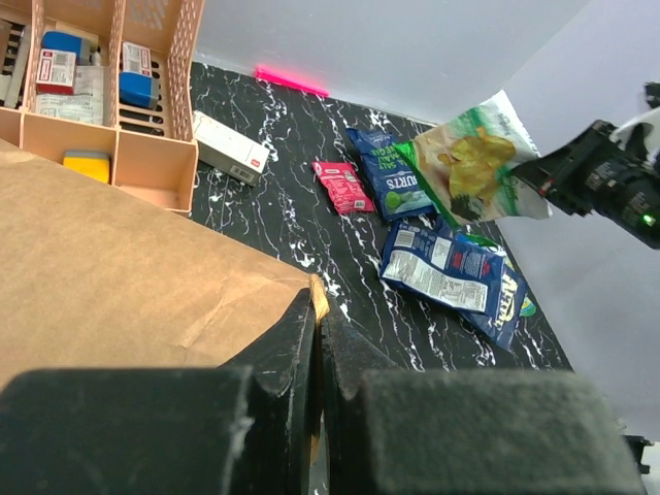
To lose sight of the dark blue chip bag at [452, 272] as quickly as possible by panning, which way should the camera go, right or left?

Left.

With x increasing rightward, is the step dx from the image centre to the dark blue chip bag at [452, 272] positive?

Yes.

